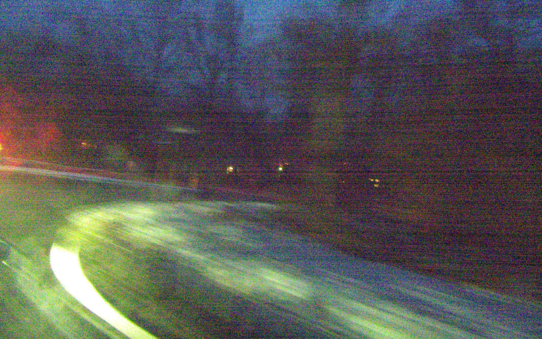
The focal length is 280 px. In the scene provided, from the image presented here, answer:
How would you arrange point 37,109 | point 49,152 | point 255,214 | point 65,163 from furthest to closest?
point 49,152 → point 37,109 → point 65,163 → point 255,214

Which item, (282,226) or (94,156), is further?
(94,156)

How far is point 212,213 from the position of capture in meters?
7.52

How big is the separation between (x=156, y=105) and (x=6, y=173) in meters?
18.1

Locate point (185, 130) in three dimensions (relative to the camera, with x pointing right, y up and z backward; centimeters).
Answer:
(-225, 116, -726)

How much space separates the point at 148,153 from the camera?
2932 cm

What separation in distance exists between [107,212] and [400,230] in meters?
8.82

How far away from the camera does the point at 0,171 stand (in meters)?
14.5

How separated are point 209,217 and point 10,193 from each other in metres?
6.38

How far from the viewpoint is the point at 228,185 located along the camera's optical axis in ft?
95.3

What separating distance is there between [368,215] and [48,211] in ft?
32.7

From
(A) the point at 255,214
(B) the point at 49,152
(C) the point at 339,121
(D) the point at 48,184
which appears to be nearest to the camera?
(C) the point at 339,121

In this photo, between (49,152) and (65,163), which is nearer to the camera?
(65,163)

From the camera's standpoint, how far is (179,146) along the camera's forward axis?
24.1ft

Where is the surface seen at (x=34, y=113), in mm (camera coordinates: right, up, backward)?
(-28040, 7148, -32882)

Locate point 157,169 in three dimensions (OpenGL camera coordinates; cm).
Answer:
(-1203, 74, -2911)

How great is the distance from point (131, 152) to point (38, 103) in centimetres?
1767

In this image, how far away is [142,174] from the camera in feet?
94.5

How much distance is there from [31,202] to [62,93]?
33.2 metres

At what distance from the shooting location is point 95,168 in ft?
93.8

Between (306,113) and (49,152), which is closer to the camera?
(306,113)

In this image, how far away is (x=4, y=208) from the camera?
20.7 ft

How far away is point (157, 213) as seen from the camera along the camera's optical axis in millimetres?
6706
